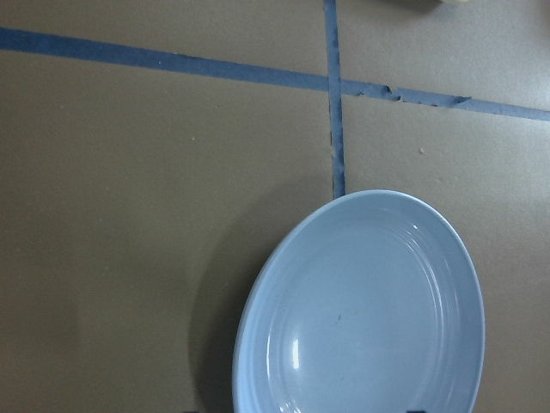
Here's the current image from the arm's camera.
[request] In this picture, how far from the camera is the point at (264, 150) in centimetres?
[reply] 23.7
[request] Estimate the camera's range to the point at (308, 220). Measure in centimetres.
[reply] 21.8
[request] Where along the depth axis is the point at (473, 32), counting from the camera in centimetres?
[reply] 33.6
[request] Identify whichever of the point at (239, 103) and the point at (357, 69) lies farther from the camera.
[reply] point at (357, 69)
